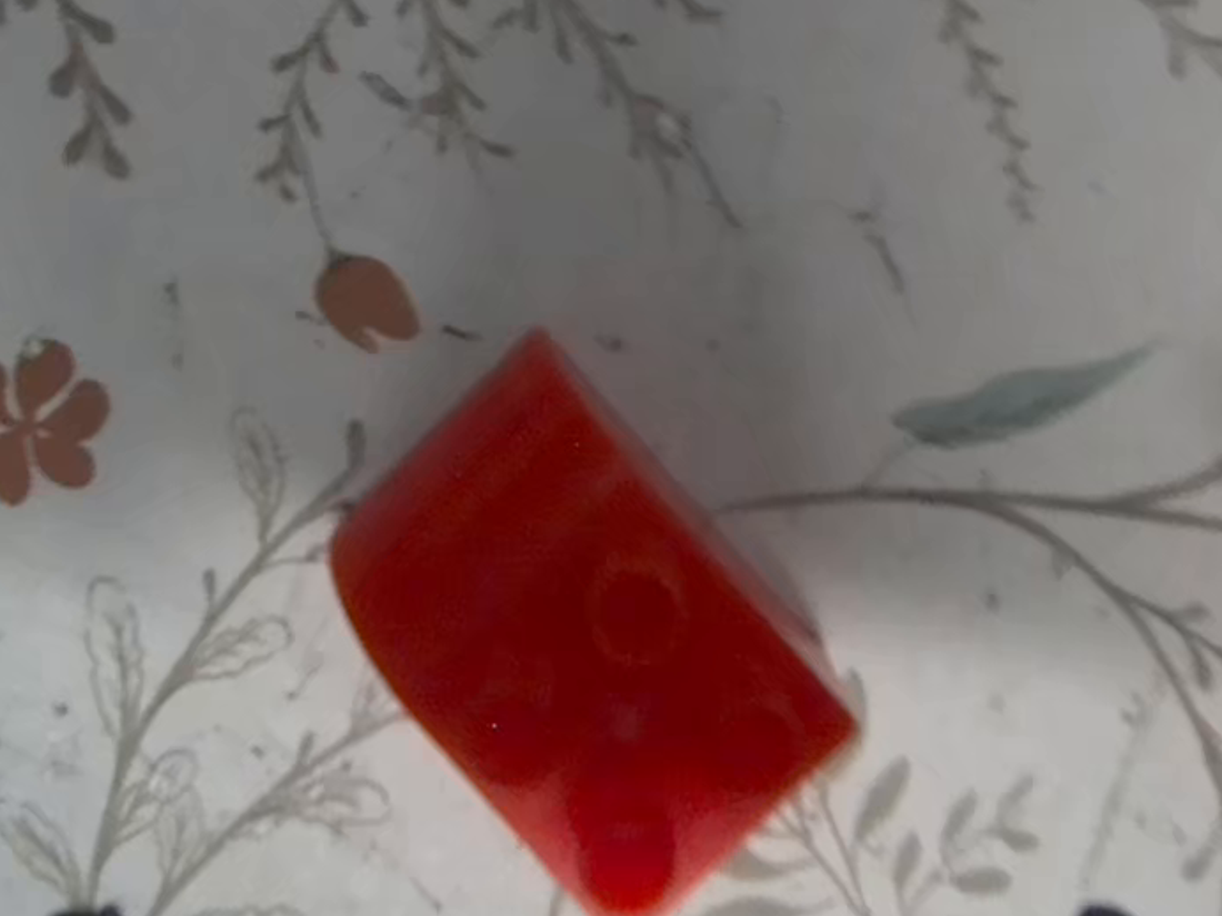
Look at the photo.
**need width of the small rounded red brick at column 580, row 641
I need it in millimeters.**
33

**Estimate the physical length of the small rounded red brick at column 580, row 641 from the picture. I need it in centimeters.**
4.9

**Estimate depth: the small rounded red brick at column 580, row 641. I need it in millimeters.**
114

